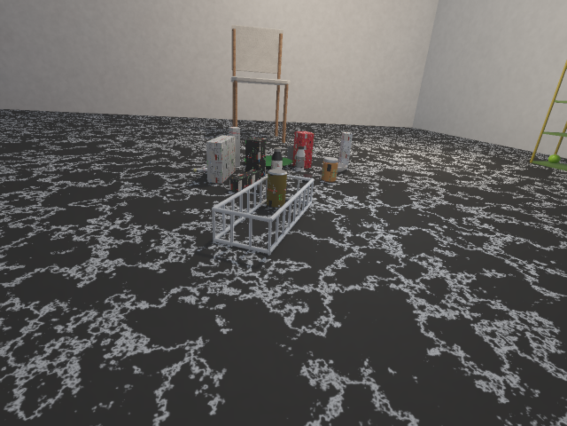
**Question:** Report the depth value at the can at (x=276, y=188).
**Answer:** 100.1 cm

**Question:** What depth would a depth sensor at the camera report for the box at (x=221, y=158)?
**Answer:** 122.8 cm

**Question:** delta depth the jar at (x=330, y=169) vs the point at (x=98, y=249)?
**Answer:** 65.0 cm

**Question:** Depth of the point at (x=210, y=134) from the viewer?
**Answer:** 261.4 cm

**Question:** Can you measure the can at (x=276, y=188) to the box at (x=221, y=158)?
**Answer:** 35.4 cm

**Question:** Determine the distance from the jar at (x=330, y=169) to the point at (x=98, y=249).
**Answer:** 95.6 cm

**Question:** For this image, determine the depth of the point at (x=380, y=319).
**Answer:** 53.9 cm

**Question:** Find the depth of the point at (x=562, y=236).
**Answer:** 94.6 cm

